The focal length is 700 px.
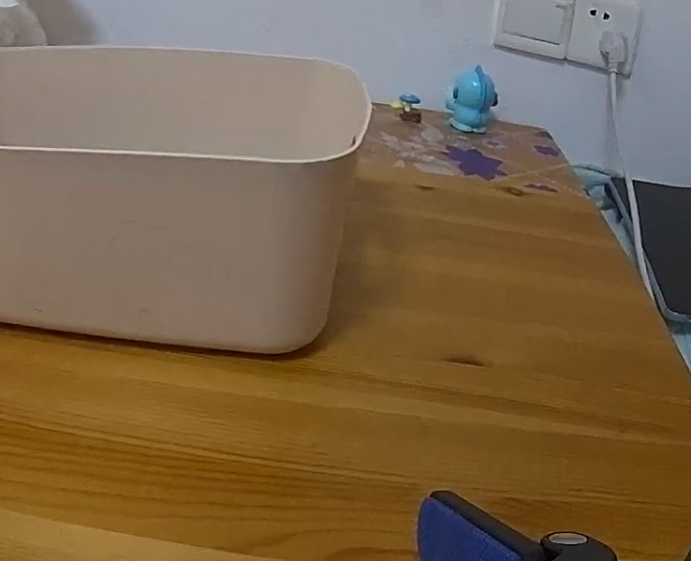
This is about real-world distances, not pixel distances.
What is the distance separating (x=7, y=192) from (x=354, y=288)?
8.83 inches

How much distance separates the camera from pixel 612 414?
14.66 inches

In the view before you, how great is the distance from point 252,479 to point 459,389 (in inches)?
5.12

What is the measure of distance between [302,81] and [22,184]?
0.755 feet

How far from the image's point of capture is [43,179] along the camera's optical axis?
0.973 ft

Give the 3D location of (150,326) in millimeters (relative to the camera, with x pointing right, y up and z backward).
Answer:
(-100, -23, -349)

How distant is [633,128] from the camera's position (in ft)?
2.63

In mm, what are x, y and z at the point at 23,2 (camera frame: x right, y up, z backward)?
(-343, 320, -678)

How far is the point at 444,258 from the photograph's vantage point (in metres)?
0.50

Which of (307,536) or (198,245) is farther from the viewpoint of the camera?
(198,245)

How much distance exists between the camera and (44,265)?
327mm

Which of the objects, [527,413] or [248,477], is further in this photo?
[527,413]

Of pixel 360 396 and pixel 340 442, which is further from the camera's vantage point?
pixel 360 396

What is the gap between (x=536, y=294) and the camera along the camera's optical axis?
0.47 m

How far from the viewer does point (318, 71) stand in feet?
1.53

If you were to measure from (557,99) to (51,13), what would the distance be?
601mm

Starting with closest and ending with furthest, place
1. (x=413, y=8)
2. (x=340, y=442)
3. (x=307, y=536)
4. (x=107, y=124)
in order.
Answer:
(x=307, y=536), (x=340, y=442), (x=107, y=124), (x=413, y=8)

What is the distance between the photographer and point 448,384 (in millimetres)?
376

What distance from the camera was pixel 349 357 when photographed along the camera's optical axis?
384mm

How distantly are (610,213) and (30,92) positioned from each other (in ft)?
1.95

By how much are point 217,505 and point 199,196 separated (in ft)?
0.44

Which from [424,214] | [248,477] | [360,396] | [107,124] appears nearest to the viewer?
[248,477]

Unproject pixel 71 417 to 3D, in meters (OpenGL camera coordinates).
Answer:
(-0.131, -0.066, -0.314)
